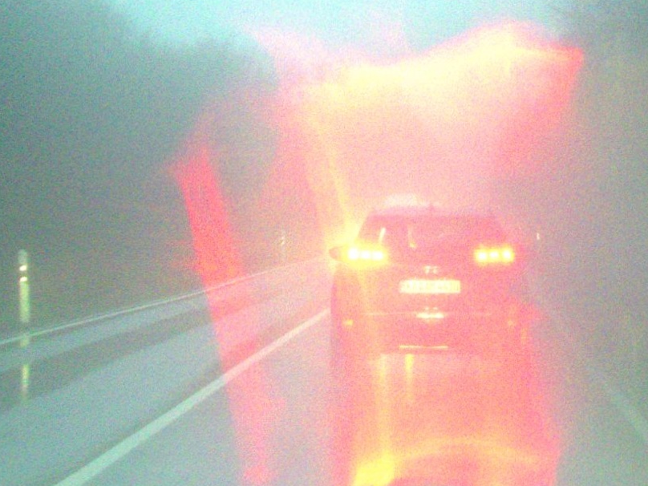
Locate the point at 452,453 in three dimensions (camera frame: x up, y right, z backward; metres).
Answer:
(-1.75, 1.07, -22.90)

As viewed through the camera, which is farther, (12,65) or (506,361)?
(12,65)

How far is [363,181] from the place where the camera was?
22.7 metres

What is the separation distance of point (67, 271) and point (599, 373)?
58.0 ft

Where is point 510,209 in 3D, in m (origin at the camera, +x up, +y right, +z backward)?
(0.27, 1.55, -22.76)

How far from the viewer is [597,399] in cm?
2263

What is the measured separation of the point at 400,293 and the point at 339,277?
0.53 metres

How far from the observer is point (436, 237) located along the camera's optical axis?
22774 millimetres

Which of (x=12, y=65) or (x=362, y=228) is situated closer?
(x=362, y=228)

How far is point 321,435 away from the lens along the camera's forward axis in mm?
22931

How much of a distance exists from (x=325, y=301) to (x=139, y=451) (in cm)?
579

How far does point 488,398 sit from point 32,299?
1728 centimetres

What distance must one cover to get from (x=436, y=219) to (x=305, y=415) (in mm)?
1949

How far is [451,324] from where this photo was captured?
22764mm

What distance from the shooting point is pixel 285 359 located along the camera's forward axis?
22753 mm

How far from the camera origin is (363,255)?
22.8 meters

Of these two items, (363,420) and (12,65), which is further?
(12,65)

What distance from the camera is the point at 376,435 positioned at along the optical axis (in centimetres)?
2280

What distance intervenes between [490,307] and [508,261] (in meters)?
0.41

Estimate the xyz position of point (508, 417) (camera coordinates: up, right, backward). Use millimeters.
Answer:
(-1441, 1534, -22808)

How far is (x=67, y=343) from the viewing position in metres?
39.3
